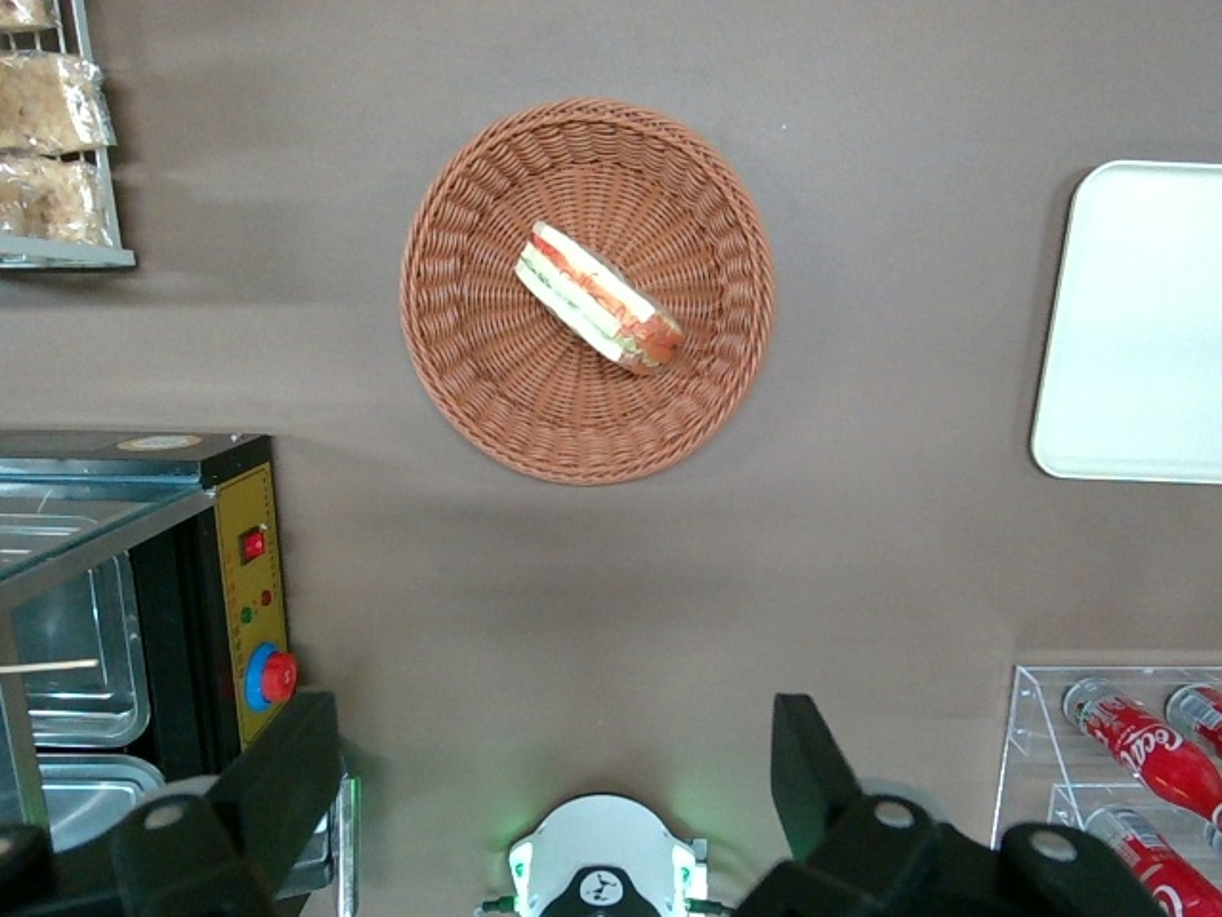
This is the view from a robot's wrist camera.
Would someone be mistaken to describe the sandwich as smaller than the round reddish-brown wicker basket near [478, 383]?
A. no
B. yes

A.

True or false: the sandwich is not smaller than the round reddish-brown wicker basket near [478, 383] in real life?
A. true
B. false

B.

